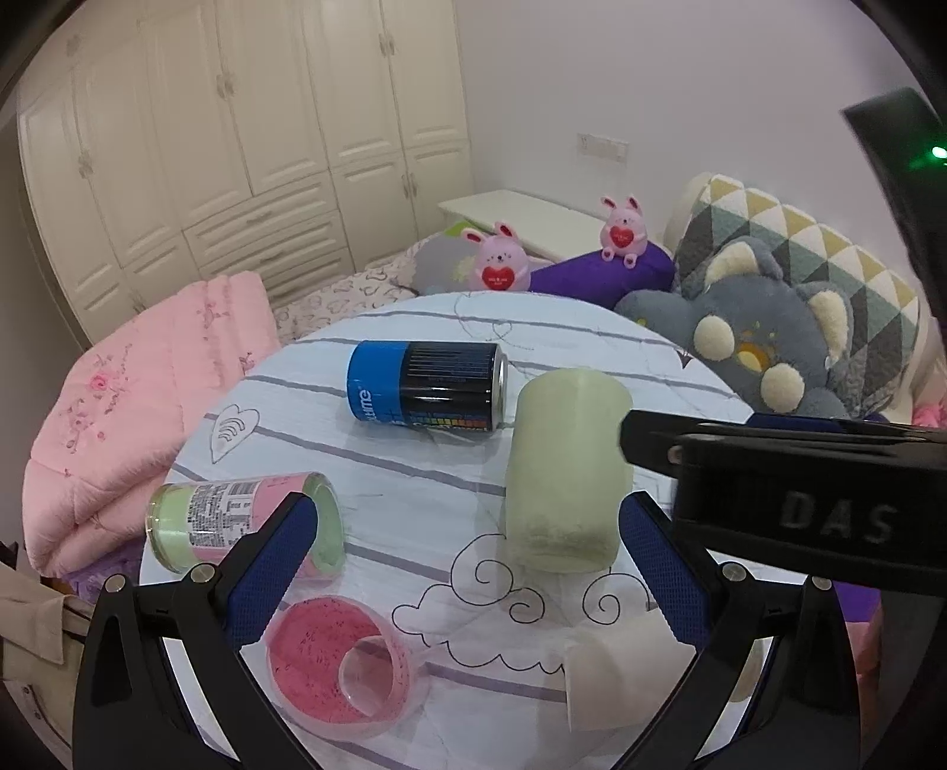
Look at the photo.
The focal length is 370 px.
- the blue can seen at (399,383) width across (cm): 5.9
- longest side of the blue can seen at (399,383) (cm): 11.3
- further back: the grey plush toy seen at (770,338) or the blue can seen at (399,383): grey plush toy
